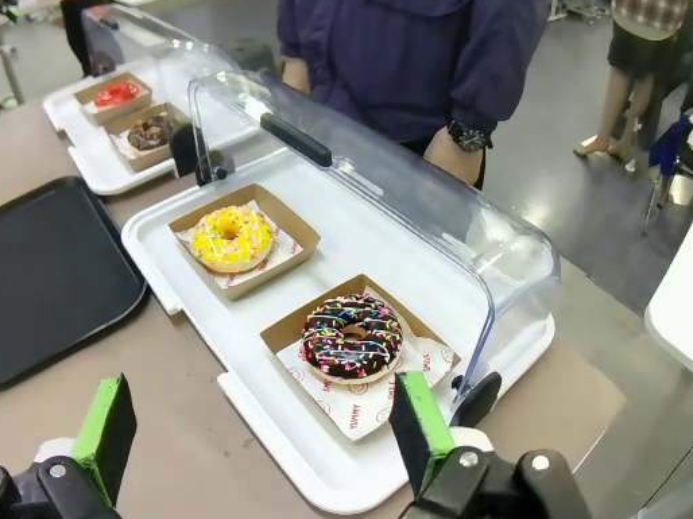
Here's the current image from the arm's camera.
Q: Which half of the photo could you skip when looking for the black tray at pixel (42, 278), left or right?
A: right
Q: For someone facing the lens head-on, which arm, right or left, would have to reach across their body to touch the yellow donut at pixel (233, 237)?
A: left
